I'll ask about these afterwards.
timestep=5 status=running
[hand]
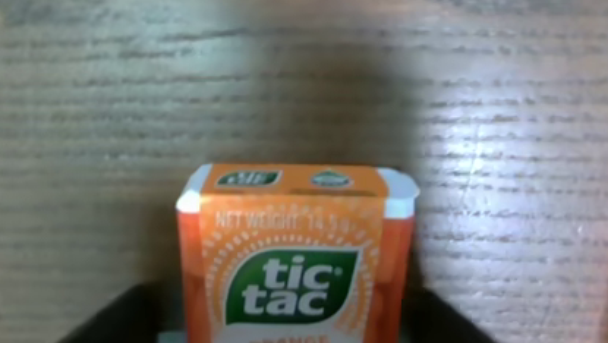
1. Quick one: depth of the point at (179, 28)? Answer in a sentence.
The range from the camera to the point at (179, 28) is 80 mm.
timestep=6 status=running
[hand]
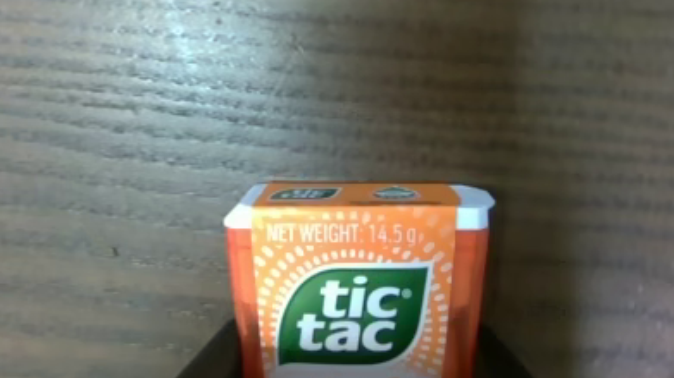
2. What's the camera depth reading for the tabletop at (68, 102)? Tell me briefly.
The depth at the tabletop at (68, 102) is 89 mm.
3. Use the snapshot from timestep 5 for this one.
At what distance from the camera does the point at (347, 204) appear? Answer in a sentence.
The camera is separated from the point at (347, 204) by 75 mm.
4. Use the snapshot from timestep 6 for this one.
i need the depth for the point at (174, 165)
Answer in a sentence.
Along the camera's viewing axis, the point at (174, 165) is 92 mm out.
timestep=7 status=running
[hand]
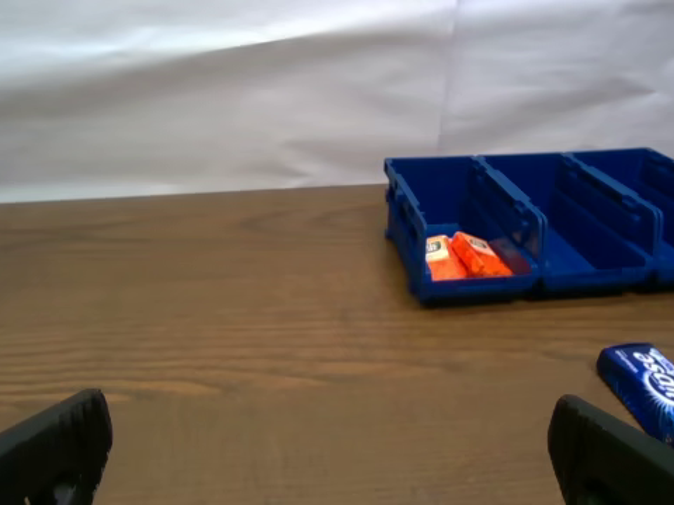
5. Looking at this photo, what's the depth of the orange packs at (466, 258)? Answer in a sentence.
From where the picture was taken, the orange packs at (466, 258) are about 396 mm away.
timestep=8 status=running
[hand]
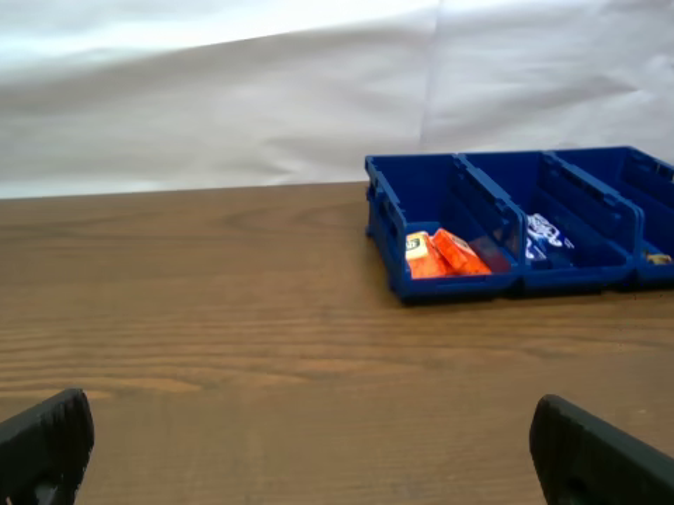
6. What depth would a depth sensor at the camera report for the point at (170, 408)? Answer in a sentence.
The estimated depth of the point at (170, 408) from the camera is 296 mm.
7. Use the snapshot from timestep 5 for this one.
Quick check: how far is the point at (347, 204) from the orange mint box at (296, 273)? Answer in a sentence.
Taking depth into account, the point at (347, 204) and the orange mint box at (296, 273) are 14 mm apart.
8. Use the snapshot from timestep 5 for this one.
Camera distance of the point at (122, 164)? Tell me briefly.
The point at (122, 164) is at a depth of 87 mm.
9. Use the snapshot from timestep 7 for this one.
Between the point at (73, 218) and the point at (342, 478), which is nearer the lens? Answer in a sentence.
For the point at (342, 478) versus the point at (73, 218), closer to the camera is the point at (342, 478).
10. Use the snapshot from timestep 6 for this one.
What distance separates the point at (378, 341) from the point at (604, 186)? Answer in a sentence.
Taking depth into account, the point at (378, 341) and the point at (604, 186) are 46 mm apart.
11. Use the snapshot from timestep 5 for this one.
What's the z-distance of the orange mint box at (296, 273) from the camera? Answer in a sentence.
The picture puts the orange mint box at (296, 273) at a depth of 78 mm.
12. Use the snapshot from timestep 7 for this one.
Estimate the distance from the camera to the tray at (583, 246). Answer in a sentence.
By my estimate, the tray at (583, 246) is 455 mm from the camera.
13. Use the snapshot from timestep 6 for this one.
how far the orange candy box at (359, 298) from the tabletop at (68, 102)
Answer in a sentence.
The straight-line distance between the orange candy box at (359, 298) and the tabletop at (68, 102) is 56 mm.
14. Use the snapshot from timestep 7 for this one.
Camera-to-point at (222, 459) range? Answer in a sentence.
From where the picture was taken, the point at (222, 459) is about 270 mm away.
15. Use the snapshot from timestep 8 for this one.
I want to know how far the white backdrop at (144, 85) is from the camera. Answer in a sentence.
From where the picture was taken, the white backdrop at (144, 85) is about 513 mm away.
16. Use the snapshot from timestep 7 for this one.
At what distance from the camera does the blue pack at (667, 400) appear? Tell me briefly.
The blue pack at (667, 400) sits 278 mm from the camera.
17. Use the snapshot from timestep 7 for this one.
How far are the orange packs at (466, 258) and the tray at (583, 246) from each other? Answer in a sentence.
The distance from the orange packs at (466, 258) to the tray at (583, 246) is 144 mm.
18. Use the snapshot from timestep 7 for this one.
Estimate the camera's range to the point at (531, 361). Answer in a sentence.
The point at (531, 361) lies at roughly 344 mm from the camera.
